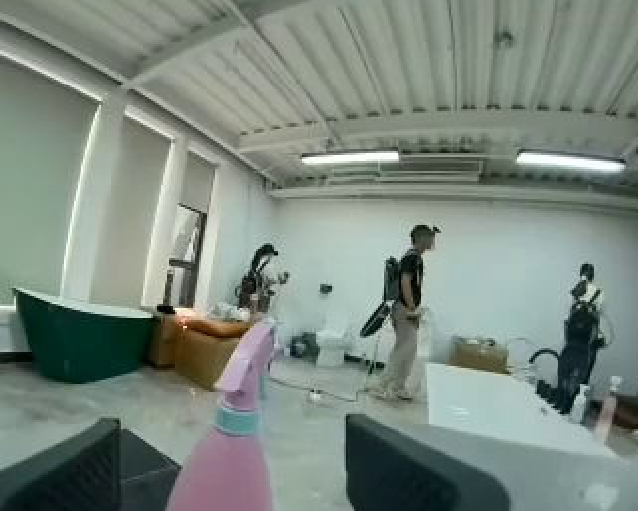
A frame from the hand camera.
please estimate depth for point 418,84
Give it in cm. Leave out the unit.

267.7

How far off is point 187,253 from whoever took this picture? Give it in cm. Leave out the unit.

375.6

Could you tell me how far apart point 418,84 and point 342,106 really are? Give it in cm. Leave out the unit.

81.8

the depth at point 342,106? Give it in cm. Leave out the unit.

314.1

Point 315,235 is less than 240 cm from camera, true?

No

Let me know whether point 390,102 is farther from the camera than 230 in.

No

